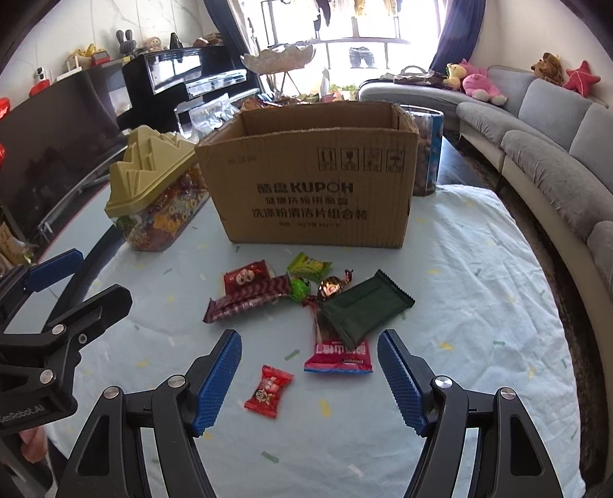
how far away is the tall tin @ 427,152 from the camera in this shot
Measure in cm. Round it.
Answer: ~32 centimetres
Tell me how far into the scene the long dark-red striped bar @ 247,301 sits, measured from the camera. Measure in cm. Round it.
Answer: ~23 centimetres
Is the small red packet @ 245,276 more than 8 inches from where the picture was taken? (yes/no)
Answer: yes
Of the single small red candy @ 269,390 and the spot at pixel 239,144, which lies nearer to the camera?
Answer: the single small red candy @ 269,390
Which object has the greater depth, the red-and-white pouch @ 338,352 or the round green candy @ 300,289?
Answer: the round green candy
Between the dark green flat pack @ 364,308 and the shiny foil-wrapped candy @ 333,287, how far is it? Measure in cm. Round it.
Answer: ~4 centimetres
